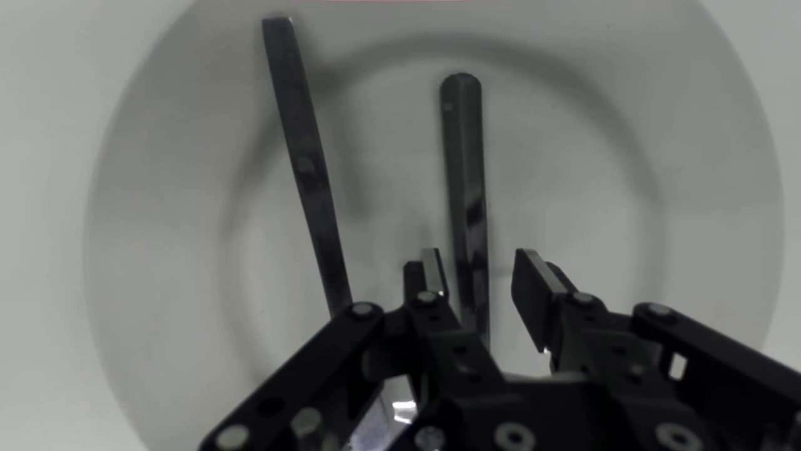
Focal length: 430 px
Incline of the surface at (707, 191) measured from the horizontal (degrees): 21
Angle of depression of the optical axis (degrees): 79
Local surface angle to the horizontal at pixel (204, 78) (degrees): 3
